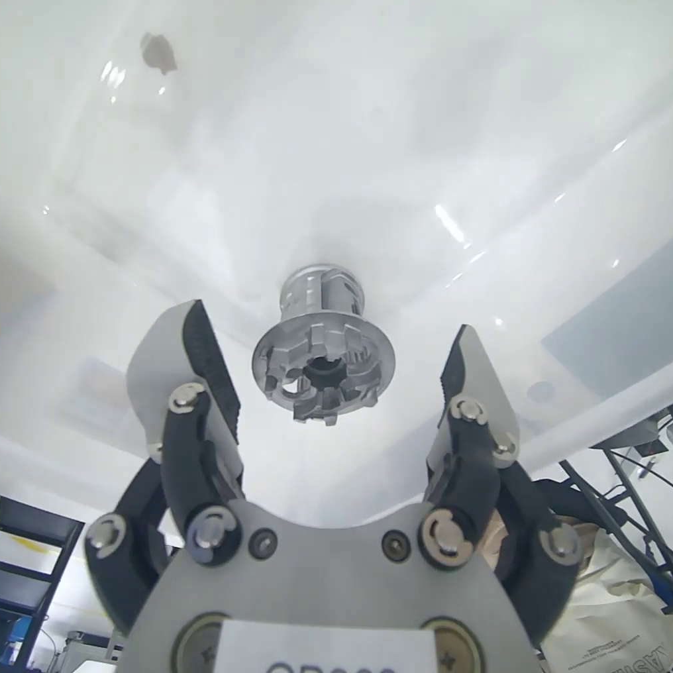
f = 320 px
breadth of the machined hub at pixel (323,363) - 4.4cm.
